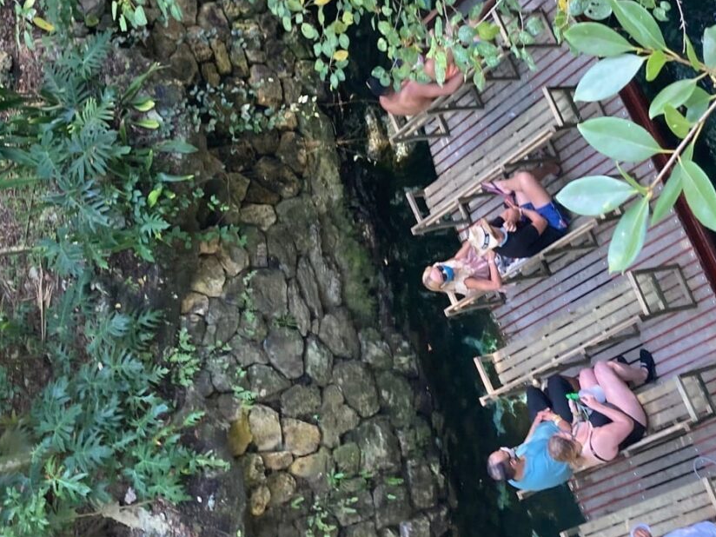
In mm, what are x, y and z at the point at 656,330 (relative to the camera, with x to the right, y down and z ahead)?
(1605, 325, 5379)

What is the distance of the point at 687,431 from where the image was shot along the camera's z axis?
5.34 m

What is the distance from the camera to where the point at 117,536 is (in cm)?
588

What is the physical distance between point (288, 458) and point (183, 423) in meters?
0.70

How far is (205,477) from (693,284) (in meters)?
2.90

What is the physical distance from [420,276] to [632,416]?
1.94 m

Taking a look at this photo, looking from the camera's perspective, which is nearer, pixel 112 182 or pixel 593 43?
pixel 593 43

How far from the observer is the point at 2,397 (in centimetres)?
590

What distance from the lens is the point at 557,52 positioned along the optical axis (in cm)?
563

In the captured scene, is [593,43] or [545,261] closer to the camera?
[593,43]

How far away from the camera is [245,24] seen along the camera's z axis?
6.34 m

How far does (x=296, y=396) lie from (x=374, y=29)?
2.56 m

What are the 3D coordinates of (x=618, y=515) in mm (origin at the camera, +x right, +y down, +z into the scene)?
(1409, 1334, 5500)

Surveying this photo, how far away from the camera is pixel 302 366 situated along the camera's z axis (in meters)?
6.13

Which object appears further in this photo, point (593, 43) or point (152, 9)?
point (152, 9)

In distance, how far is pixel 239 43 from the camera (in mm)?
6323

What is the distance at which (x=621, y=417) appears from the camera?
536cm

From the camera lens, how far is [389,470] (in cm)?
620

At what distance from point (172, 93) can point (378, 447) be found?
8.37 ft

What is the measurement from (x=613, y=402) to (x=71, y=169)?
10.6 feet

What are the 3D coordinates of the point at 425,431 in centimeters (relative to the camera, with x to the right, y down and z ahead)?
(43, 104, 643)
